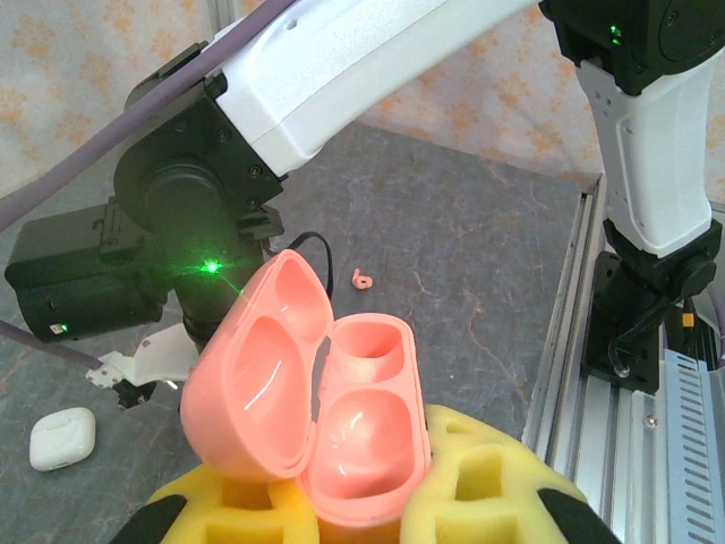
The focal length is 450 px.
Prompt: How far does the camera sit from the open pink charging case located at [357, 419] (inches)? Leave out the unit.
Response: 3.2

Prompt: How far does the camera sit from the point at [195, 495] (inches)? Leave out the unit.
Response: 2.5

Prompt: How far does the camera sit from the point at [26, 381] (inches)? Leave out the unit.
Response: 15.8

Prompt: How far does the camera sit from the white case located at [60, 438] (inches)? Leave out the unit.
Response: 13.7

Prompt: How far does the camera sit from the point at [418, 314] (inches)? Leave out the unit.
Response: 19.1

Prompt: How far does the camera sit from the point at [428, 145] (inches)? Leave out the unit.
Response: 29.8

